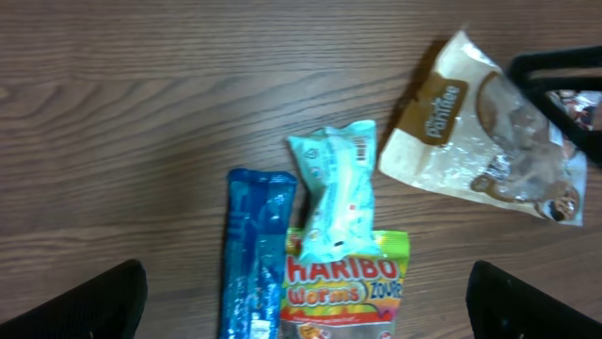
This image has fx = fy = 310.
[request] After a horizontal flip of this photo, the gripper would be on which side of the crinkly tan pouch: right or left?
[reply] right
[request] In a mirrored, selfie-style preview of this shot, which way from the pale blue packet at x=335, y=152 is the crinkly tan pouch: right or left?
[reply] left
